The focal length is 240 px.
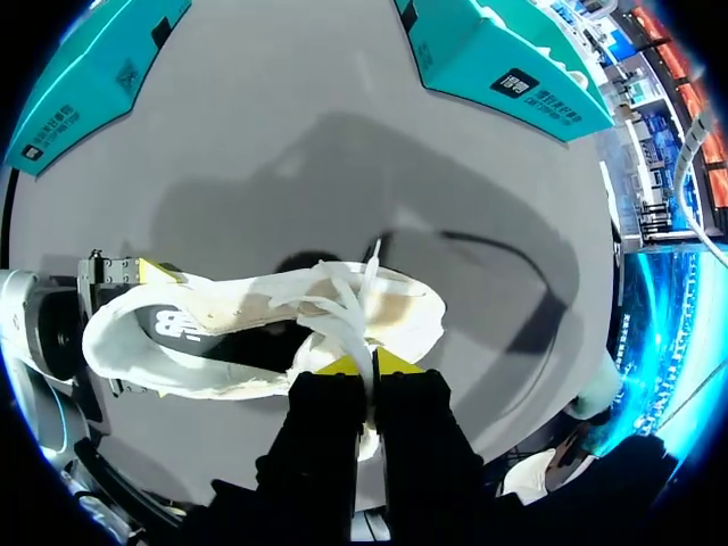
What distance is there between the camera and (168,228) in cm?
17.7

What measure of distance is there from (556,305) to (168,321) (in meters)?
0.513

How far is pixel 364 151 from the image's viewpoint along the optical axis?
228 mm

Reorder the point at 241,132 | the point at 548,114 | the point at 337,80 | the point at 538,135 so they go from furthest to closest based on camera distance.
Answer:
the point at 538,135, the point at 548,114, the point at 337,80, the point at 241,132

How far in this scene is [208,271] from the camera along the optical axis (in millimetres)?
189

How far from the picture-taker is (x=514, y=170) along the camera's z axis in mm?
285

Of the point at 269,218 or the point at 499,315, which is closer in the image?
the point at 269,218

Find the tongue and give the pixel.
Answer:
(341, 304)

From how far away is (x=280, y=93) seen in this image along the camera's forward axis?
203 mm

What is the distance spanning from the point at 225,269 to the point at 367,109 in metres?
0.220

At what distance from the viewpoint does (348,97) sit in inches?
8.78

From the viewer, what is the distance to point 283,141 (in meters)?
0.207

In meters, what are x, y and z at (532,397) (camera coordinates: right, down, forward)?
(0.291, 0.241, 0.306)

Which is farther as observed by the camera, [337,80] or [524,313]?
[524,313]

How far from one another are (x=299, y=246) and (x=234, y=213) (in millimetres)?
71

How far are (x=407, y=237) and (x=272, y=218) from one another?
0.433 feet

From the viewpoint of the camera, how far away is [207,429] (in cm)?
17.9

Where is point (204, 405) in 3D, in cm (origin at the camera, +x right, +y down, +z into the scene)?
(-17.8, 15.5, 18.1)
